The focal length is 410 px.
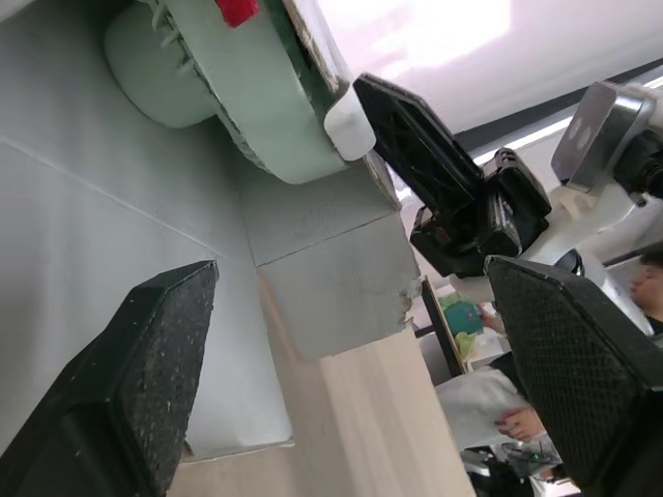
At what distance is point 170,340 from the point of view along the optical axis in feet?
0.24

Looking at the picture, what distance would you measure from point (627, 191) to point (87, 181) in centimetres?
20.3

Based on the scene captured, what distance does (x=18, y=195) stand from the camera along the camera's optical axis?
10.2 cm

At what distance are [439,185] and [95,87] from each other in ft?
0.48

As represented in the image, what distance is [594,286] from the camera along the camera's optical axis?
0.07 meters

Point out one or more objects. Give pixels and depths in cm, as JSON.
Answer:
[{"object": "pale green fan", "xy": [237, 103], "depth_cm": 12.2}]

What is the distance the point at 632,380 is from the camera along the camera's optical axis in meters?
0.06

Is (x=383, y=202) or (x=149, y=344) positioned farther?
(x=383, y=202)

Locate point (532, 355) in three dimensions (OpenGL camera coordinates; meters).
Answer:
(0.041, -0.022, -0.082)

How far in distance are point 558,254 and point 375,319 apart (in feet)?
0.30

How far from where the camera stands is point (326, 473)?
0.21 meters

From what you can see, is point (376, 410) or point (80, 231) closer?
point (80, 231)

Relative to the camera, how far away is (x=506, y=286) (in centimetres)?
9.4

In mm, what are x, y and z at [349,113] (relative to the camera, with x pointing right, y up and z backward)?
(5, 42, -128)

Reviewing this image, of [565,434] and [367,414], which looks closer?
[565,434]

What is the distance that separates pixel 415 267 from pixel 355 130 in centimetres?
9.4

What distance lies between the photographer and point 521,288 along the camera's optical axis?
8.6cm

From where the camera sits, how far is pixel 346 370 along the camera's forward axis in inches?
11.72
